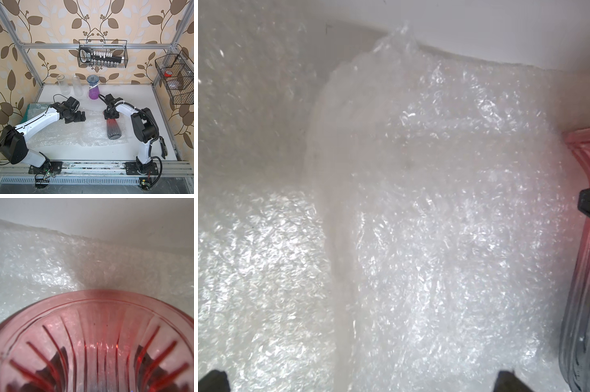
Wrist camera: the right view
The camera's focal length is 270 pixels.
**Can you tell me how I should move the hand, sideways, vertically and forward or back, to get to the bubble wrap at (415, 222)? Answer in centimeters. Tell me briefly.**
4.1 cm to the right, 0.2 cm up and 12.4 cm forward in the gripper frame.

